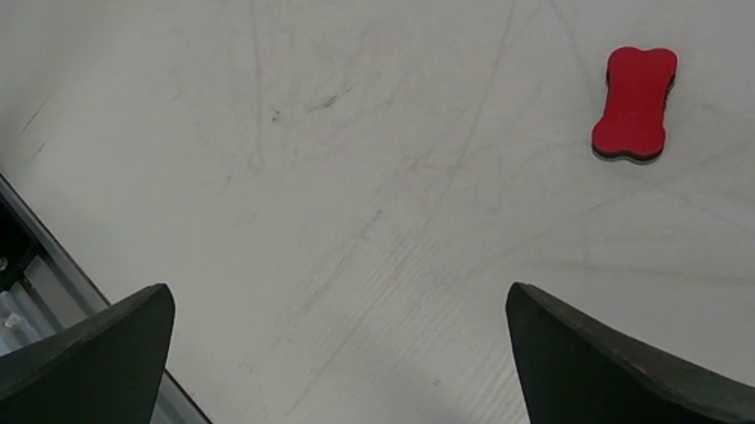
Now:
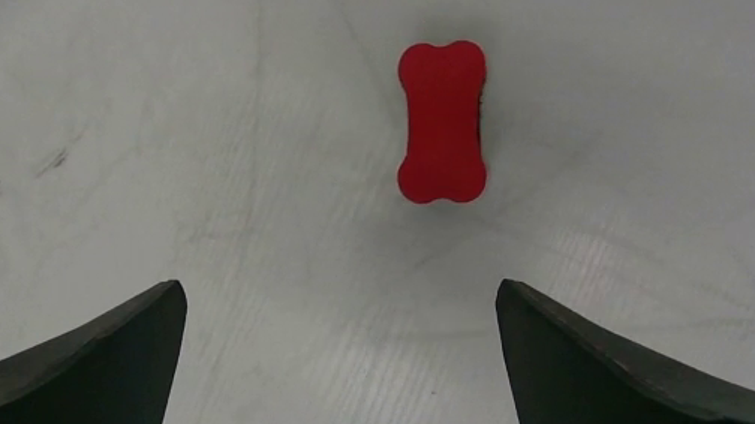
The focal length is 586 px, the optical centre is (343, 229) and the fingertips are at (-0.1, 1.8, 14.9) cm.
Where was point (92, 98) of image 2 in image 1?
[367, 67]
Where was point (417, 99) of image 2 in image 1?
[617, 82]
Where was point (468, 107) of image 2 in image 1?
[657, 92]
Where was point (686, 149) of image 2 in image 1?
out of view
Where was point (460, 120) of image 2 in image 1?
[649, 99]
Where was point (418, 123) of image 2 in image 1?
[615, 97]
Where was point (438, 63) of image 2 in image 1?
[639, 60]
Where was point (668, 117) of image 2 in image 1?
out of view
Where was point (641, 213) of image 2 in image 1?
out of view
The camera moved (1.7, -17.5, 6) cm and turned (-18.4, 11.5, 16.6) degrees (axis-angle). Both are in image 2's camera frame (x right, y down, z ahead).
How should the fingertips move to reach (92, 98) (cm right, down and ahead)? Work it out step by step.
In image 1: (367, 67)
Lens distortion: small
With the camera's turn undone = (367, 67) rotated by (18.4, -11.5, -16.6) degrees = (156, -150)
Parallax in y = -150 - 98 = -248 px
Pixels from centre = -150 - 229 = -379 px
Depth = (focal length * move down - pixels from centre * move ahead) / parallax = (586 * (-17.5) - (-379) * 6) / (-248) = (-10255 - (-2274)) / (-248) = -7981 / (-248) = 32.2 cm
Right of the camera = (x - centre x) * depth / focal length = (92 - 343) * 32.2 / 586 = -13.8 cm
Down from the camera = (y - centre y) * depth / focal length = (98 - 229) * 32.2 / 586 = -7.2 cm
From the fingertips = (right, down, depth) - fingertips = (-13.8, -7.2, 32.2) - (-0.1, 1.8, 14.9) = (-13.7, -9.0, 17.3) cm
Would the fingertips close on that exact spot? no
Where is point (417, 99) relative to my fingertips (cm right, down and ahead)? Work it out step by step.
In image 1: (617, 82)
Lens distortion: small
With the camera's turn undone = (617, 82) rotated by (18.4, -11.5, -16.6) degrees = (432, -190)
Parallax in y = -190 - 99 = -289 px
Pixels from centre = -190 - 229 = -419 px
Depth = (focal length * move down - pixels from centre * move ahead) / parallax = (586 * (-17.5) - (-419) * 6) / (-289) = (-10255 - (-2514)) / (-289) = -7741 / (-289) = 26.8 cm
Right of the camera = (x - centre x) * depth / focal length = (417 - 343) * 26.8 / 586 = 3.4 cm
Down from the camera = (y - centre y) * depth / focal length = (99 - 229) * 26.8 / 586 = -5.9 cm
From the fingertips = (right, down, depth) - fingertips = (3.4, -5.9, 26.8) - (-0.1, 1.8, 14.9) = (3.5, -7.7, 11.9) cm
Would the fingertips close on that exact spot? no
